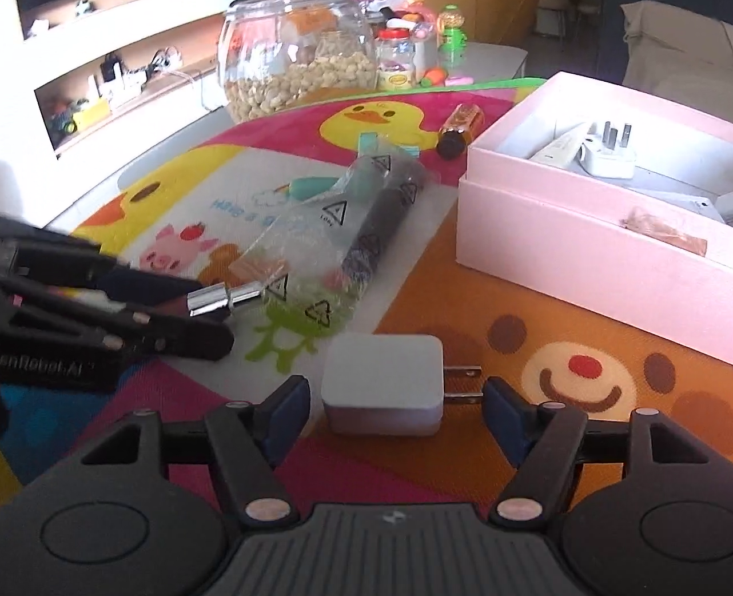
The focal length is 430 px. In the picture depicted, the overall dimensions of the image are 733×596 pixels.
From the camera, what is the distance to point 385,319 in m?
0.201

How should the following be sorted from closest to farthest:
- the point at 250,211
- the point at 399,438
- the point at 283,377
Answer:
the point at 399,438
the point at 283,377
the point at 250,211

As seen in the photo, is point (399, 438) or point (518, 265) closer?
point (399, 438)

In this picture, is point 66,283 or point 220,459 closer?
point 220,459

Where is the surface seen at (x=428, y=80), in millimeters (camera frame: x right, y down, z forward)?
(130, -472, 834)

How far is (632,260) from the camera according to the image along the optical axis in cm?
15.8

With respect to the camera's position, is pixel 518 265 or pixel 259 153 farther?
pixel 259 153

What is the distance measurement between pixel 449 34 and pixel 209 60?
1695 mm

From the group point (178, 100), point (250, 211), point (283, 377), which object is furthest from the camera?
point (178, 100)

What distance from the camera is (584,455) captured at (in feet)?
0.264

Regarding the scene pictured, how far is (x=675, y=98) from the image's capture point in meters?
0.767

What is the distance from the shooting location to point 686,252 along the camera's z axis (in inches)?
5.48

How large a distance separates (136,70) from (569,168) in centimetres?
241.8

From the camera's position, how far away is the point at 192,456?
0.086 meters

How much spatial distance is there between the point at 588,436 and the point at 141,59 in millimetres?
2561

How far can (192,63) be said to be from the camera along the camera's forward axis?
2.131m

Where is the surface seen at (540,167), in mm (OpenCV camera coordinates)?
(73, -55, 163)

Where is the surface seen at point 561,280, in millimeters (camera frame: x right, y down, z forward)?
(93, -8, 189)

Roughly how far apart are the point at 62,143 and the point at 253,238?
1.875m

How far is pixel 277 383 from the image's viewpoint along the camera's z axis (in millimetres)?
179

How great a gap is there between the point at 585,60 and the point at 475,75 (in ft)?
7.602

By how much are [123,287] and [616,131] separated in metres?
0.337

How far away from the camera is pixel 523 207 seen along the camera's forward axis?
0.178 m
